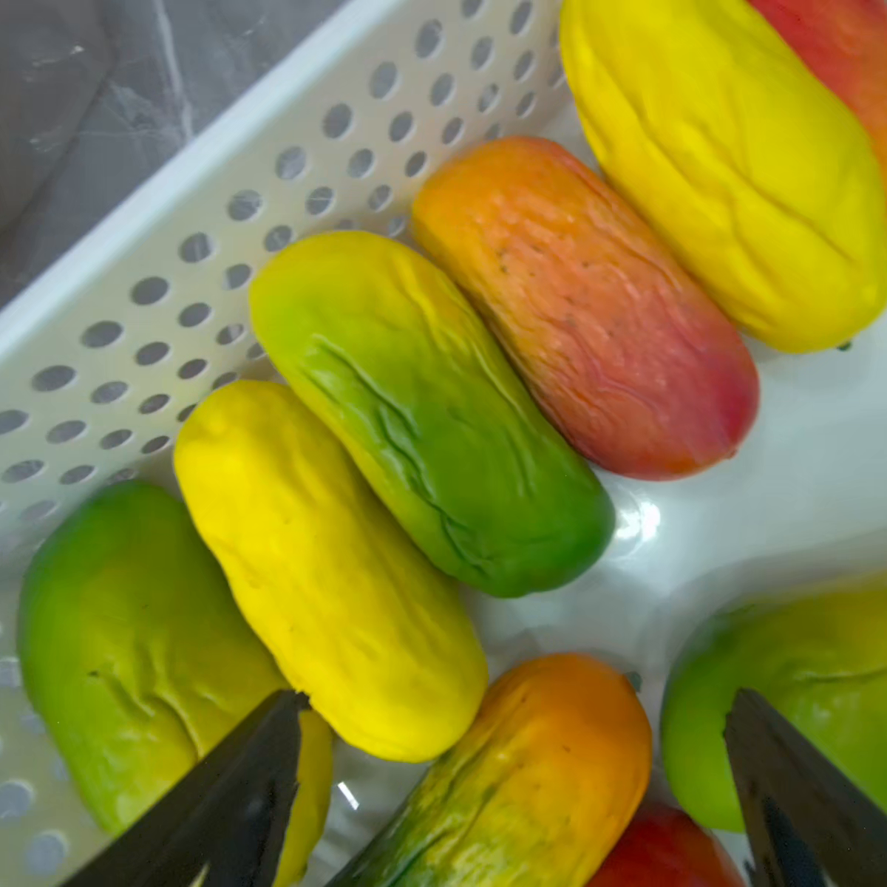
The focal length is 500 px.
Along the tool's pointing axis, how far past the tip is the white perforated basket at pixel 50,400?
0.05 metres
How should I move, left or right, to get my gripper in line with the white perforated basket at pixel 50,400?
left
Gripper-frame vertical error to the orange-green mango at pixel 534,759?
0.04 metres down
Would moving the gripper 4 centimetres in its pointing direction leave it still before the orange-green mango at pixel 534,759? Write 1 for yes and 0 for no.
0
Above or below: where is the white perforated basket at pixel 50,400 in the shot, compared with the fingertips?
above
